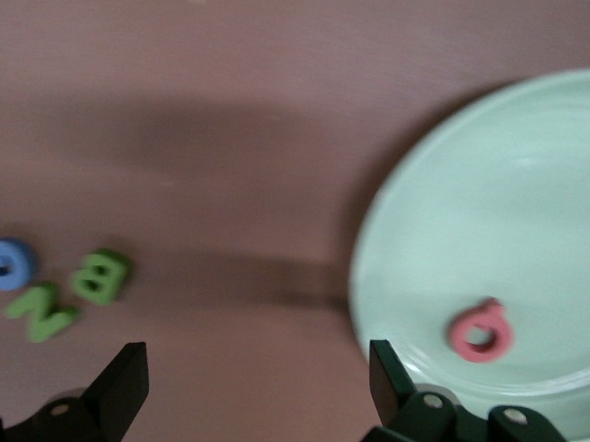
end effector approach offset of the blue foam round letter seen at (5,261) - 5.9 cm
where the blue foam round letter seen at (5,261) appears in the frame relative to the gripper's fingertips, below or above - above
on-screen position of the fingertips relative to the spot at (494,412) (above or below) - above
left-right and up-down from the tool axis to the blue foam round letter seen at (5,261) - left: 15.2 cm / up: 2.3 cm
